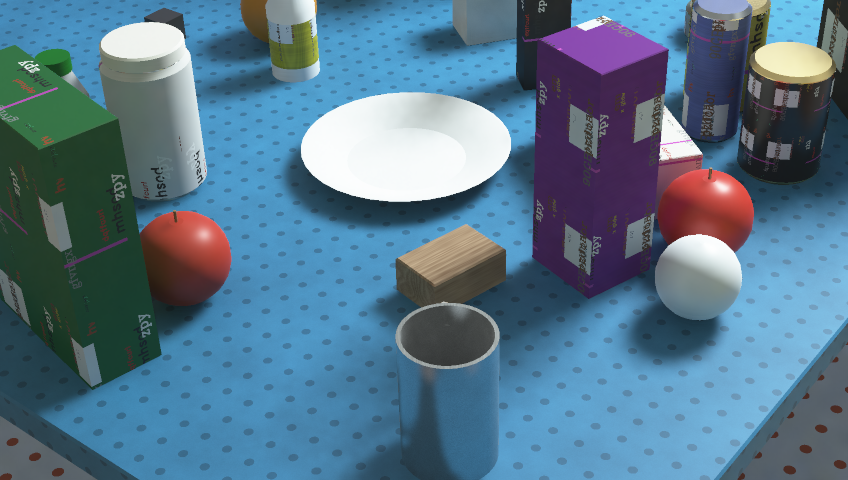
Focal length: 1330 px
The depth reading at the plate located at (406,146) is 1264 mm.
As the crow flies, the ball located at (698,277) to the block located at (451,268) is 192 mm.
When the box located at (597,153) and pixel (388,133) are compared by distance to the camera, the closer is the box located at (597,153).
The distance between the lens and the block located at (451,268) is 1053 mm.
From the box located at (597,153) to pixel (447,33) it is 514 mm.
